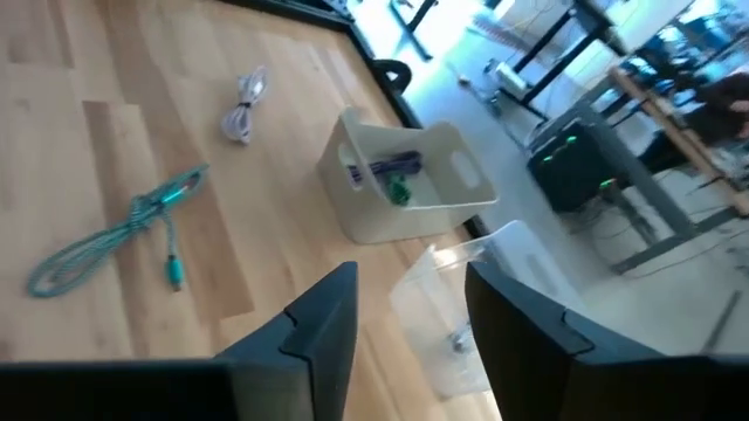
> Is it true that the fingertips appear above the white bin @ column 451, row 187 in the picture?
no
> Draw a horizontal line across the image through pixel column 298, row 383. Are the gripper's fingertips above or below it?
above
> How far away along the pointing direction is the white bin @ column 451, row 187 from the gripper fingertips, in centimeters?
40.7 cm
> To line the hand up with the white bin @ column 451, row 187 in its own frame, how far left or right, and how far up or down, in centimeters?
right 8.3 cm and down 9.9 cm
